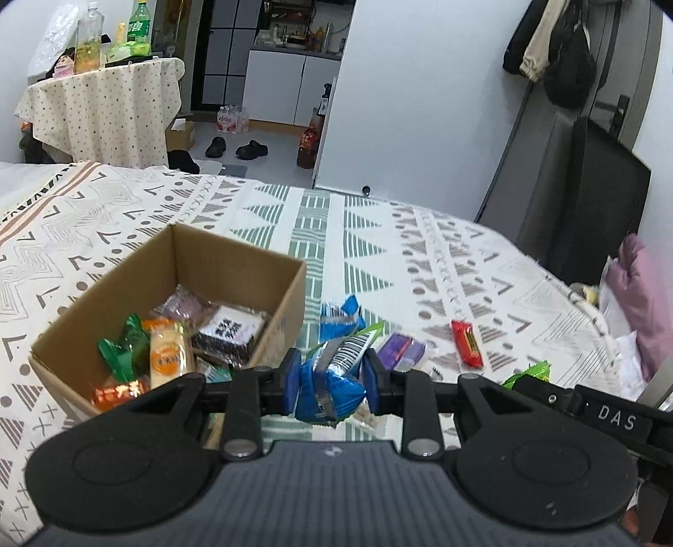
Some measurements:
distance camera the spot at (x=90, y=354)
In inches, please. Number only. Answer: 7.7
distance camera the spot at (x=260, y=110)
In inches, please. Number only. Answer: 94.2
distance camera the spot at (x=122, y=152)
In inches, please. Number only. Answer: 27.9
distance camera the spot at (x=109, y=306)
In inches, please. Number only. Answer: 8.6
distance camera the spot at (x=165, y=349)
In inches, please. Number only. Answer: 9.2
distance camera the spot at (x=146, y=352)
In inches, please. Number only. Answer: 9.4
